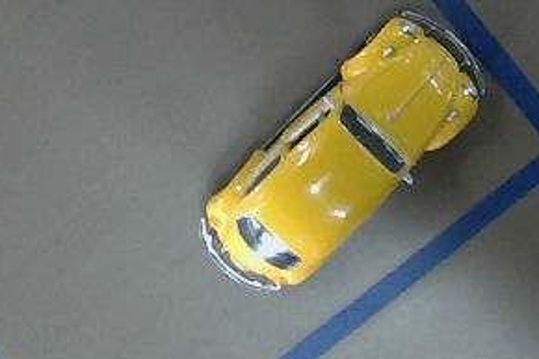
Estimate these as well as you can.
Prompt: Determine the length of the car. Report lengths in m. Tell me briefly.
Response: Roughly 0.133 m at its longest.

